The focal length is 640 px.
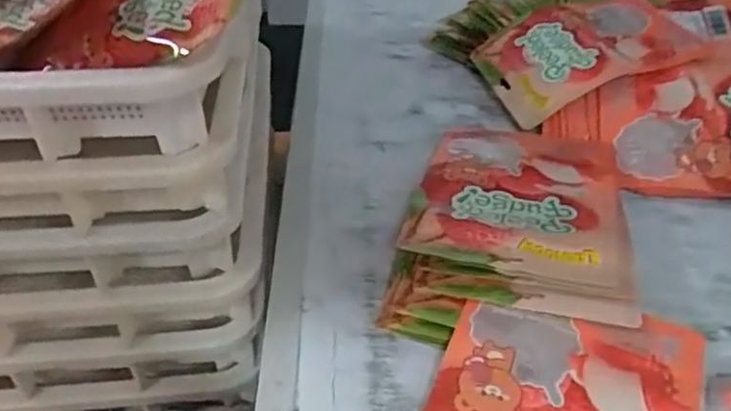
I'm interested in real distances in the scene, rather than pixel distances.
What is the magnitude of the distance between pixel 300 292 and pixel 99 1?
255 mm

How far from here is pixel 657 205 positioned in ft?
1.949

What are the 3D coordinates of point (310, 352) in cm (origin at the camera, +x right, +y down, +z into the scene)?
(-3.9, 10.4, 45.2)

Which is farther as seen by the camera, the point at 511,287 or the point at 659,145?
the point at 659,145

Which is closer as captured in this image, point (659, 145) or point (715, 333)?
point (715, 333)

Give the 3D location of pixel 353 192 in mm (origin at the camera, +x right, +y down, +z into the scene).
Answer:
(-11, -12, 603)

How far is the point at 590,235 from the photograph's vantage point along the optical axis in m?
0.482

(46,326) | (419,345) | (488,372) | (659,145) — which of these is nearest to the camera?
(488,372)

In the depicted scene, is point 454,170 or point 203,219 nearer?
point 203,219

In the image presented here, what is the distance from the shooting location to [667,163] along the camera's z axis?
1.938 ft

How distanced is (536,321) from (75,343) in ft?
1.263

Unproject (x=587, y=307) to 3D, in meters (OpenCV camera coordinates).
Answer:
(0.152, 0.070, 0.440)

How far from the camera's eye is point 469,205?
0.519 metres

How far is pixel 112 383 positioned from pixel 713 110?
2.026 ft

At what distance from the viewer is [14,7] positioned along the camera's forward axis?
16.82 inches

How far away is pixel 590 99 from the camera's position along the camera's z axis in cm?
63.8

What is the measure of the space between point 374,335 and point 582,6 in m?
0.514

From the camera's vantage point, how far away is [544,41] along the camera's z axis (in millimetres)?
709

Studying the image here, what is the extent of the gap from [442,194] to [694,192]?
242 millimetres

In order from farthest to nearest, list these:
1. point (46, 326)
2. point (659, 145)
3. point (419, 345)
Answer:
point (659, 145)
point (46, 326)
point (419, 345)

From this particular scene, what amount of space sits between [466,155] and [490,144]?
2.9cm

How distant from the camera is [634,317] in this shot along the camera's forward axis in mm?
435

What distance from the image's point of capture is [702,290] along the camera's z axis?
0.507m
